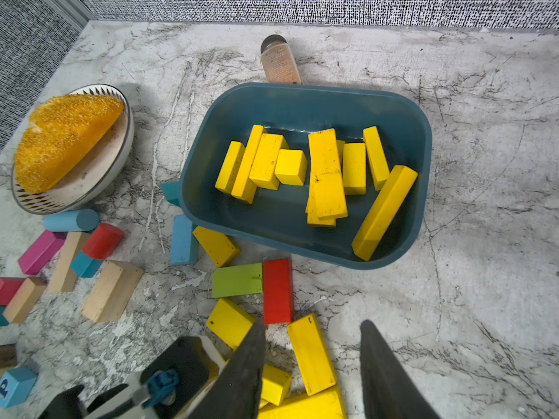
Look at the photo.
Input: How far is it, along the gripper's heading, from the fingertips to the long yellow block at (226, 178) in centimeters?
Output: 20.2
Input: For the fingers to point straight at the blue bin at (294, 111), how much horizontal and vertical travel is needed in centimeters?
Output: left: 2.4 / up: 5.4
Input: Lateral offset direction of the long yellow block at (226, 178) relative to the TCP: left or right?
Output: left
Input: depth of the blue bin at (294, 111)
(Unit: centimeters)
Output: 28.5
